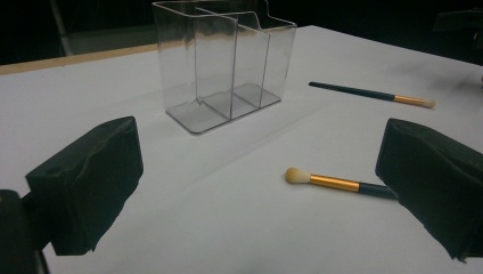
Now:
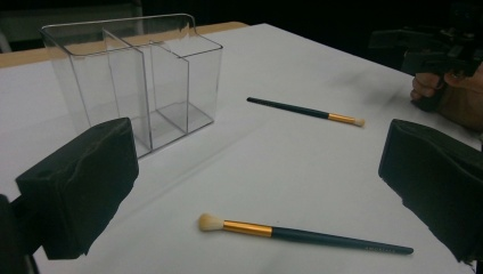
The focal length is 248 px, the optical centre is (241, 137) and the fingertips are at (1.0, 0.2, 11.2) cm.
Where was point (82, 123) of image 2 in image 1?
[174, 97]
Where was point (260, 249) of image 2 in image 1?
[348, 202]
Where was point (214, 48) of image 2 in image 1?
[289, 26]
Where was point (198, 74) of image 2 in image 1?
[275, 50]
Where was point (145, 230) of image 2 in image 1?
[236, 179]
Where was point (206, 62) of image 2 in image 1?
[283, 37]
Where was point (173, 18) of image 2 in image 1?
[252, 2]
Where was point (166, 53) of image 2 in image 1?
[250, 30]
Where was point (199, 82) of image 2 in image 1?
[275, 58]
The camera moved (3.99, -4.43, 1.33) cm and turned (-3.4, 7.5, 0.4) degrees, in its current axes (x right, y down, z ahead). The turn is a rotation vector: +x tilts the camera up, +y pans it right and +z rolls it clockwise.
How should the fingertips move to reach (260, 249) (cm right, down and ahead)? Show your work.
Match in image 1: (348, 202)
Lens distortion: small
Without the rotation = (348, 202) rotated by (3.4, -7.5, -0.4) degrees = (311, 183)
Shift in y = 183 − 249 = -66 px
Pixels from centre = 183 − 137 = 46 px
Depth = (focal length × move down − pixels from centre × move ahead) / shift = (248 × (-4.43) − 46 × 1.33) / (-66) = (-1098.64 − 61.18) / (-66) = -1159.82 / (-66) = 17.6 cm
Right of the camera = (x − centre x) × depth / focal length = (260 − 241) × 17.6 / 248 = 1.3 cm
Down from the camera = (y − centre y) × depth / focal length = (249 − 137) × 17.6 / 248 = 7.9 cm
From the fingertips = (right, down, depth) − fingertips = (1.3, 7.9, 17.6) − (1.0, 0.2, 11.2) = (0.3, 7.7, 6.4) cm
Between the fingers? no
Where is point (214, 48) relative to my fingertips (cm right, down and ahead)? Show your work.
Match in image 1: (289, 26)
Lens distortion: small
Without the rotation = (289, 26) rotated by (3.4, -7.5, -0.4) degrees = (256, 10)
Shift in x = 256 − 214 = 42 px
Pixels from centre = 256 − 241 = 15 px
Depth = (focal length × move right − pixels from centre × move ahead) / shift = (248 × 3.99 − 15 × 1.33) / 42 = (989.52 − 19.95) / 42 = 969.57 / 42 = 23.1 cm
Right of the camera = (x − centre x) × depth / focal length = (214 − 241) × 23.1 / 248 = -2.5 cm
Down from the camera = (y − centre y) × depth / focal length = (48 − 137) × 23.1 / 248 = -8.3 cm
From the fingertips = (right, down, depth) − fingertips = (-2.5, -8.3, 23.1) − (1.0, 0.2, 11.2) = (-3.5, -8.5, 11.9) cm
Between the fingers? no
